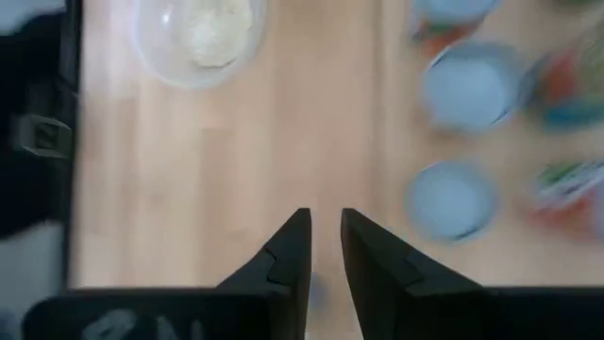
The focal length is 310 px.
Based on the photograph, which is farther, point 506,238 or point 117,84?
point 117,84

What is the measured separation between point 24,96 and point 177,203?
0.234 metres

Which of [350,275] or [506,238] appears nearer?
[350,275]

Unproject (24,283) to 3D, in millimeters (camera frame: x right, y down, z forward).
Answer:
(-380, 155, 421)

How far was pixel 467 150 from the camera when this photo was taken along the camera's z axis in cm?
26.8

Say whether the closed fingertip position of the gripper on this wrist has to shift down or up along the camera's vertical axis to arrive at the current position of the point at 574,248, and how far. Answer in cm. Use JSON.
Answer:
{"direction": "down", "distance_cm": 4.5}

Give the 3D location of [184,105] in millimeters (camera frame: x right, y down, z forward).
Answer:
(-144, -82, 382)

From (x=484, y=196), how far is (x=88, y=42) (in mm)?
512

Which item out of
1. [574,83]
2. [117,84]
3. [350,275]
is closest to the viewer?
[350,275]

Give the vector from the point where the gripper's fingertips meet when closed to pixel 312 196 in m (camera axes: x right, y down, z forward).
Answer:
(0.004, 0.010, 0.232)

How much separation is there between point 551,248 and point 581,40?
172 millimetres

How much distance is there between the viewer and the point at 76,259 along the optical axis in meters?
0.409

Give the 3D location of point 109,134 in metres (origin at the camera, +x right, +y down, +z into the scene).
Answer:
(-0.254, -0.048, 0.406)

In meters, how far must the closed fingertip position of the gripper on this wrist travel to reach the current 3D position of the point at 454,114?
0.160

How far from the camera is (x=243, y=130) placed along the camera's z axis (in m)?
0.363

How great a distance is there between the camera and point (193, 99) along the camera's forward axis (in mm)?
379

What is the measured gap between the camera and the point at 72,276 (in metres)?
0.410

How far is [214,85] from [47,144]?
0.228 meters

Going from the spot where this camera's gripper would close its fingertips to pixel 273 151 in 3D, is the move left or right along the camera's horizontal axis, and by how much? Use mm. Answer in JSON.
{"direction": "left", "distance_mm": 41}

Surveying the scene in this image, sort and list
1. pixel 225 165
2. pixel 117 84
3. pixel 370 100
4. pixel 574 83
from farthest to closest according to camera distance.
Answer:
1. pixel 117 84
2. pixel 225 165
3. pixel 370 100
4. pixel 574 83

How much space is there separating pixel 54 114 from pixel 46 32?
4.89 inches

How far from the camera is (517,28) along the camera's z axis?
26.1cm

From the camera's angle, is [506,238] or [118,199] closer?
[506,238]

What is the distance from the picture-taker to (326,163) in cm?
34.0

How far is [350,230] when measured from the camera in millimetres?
90

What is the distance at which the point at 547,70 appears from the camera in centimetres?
23.0

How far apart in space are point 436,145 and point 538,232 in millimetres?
108
